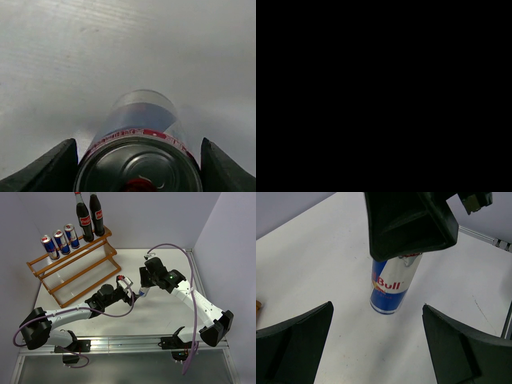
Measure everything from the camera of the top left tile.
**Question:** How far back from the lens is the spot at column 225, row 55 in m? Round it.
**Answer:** 0.35 metres

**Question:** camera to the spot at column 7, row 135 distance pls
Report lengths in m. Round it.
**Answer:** 0.40 metres

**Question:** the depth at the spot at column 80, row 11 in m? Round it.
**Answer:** 0.37 metres

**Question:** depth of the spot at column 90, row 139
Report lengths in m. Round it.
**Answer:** 0.38 metres

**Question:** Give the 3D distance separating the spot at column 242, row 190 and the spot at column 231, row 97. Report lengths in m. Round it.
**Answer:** 0.28 metres

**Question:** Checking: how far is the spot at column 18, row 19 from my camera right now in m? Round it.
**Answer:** 0.38 metres

